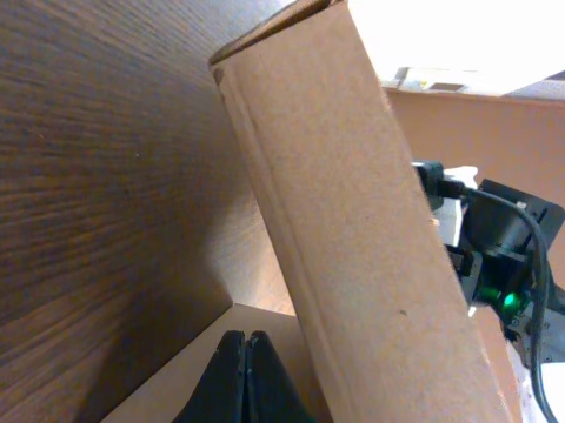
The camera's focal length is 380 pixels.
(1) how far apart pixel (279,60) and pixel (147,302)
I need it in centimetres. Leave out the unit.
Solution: 11.7
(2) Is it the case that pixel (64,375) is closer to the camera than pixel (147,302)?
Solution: yes
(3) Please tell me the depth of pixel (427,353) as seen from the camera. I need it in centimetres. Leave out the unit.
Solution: 8.5
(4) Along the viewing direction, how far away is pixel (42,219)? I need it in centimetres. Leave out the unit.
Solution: 9.6
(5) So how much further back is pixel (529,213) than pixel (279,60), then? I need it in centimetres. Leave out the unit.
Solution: 26.5
